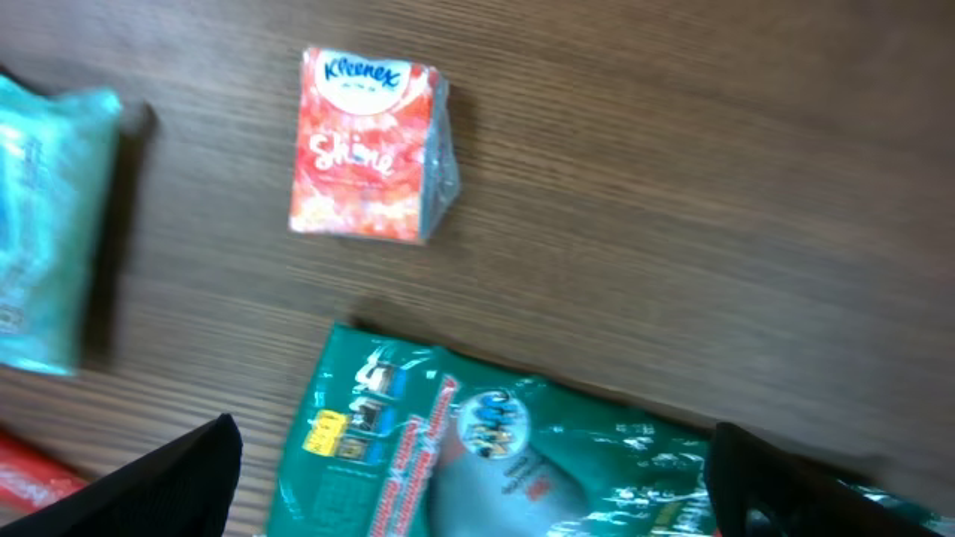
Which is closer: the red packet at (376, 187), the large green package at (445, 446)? the red packet
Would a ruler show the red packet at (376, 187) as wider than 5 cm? yep
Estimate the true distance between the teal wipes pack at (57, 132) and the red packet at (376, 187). 12.7 cm
